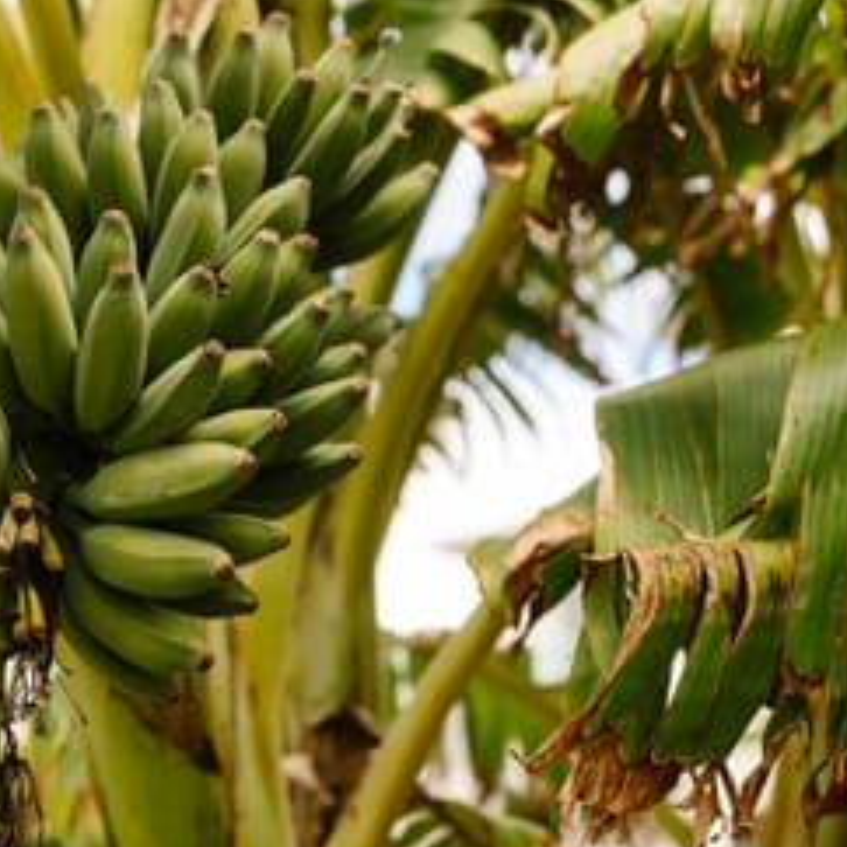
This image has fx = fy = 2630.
**Question:** Need the closer of the point at [649, 449] and the unripe banana at [40, 327] to the camera. Format: JSON
**Answer:** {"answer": "unripe banana at [40, 327]"}

**Question:** Depth reading at the banana bunch, in cm? Roughly is fine. Format: JSON
**Answer:** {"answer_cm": 151}

**Question:** Can you tell me whether the point at [131, 547] or the point at [827, 460] is closer to the camera? Format: JSON
**Answer:** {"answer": "point at [131, 547]"}

